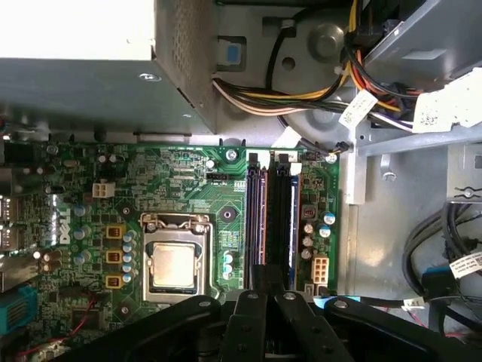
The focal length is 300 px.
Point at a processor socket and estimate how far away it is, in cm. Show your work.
Location: (176, 237)
Opposite edges: (143, 258), (206, 258)
Span in pixels = 206 - 143 = 63 px
Real span ≈ 4.6 cm
Depth = focal length · real span / span in pixels = 300 · 4.6 / 63 = 21.9 cm
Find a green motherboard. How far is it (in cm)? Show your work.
Location: (111, 218)
Opposite edges: (6, 251), (336, 251)
Span in pixels = 336 - 6 = 330 px
Real span ≈ 24.3 cm
Depth = focal length · real span / span in pixels = 300 · 24.3 / 330 = 22.1 cm
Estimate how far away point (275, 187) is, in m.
0.202
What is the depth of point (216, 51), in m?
0.218
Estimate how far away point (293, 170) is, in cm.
19.7
